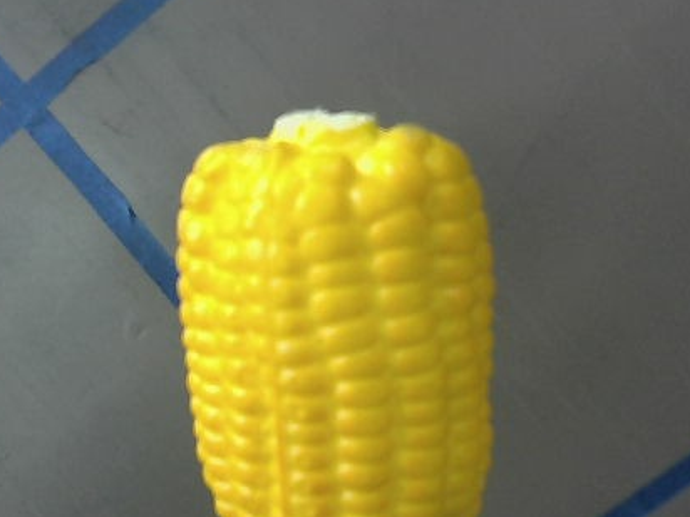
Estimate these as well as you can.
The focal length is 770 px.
Q1. What is the distance between the camera and the corn @ (332, 407)? Use centimeters.
A1. 11.0 cm

Q2. Guess how far the spot at pixel (220, 479) is from the lens. Use centimeters.
A2. 12.6 cm

Q3. The spot at pixel (69, 133) — depth? Use centimeters.
A3. 25.1 cm

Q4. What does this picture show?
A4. The picture shows a close view of a yellow ear of corn in front of a grey surface marked with blue tape.

Q5. Determine the distance from the spot at pixel (104, 62) to the corn @ (332, 407). Use centimeters.
A5. 18.0 cm

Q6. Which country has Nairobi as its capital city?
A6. Nairobi is the capital city of Kenya.

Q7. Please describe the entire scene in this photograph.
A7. A bright yellow ear of corn with a pale, whitish end dominates the centre of the view and extends past the bottom edge. Behind it is a plain grey surface marked with strips of blue tape, two of which cross at the upper left. Another strip of blue is visible in the lower right corner.

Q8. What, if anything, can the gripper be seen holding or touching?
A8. No gripper is visible.

